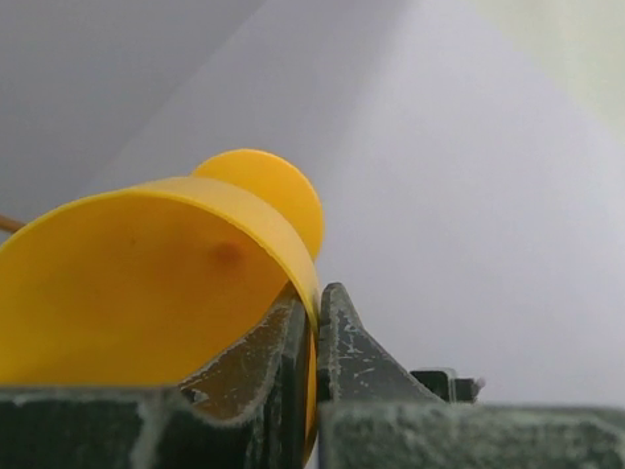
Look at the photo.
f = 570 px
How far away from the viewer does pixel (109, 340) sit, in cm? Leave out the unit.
17.2
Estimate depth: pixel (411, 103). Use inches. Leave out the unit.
33.4
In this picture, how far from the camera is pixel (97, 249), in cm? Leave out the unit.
16.5
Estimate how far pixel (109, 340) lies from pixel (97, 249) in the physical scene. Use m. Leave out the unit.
0.028
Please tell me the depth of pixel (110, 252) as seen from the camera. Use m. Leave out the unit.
0.169
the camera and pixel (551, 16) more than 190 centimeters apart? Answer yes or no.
No.
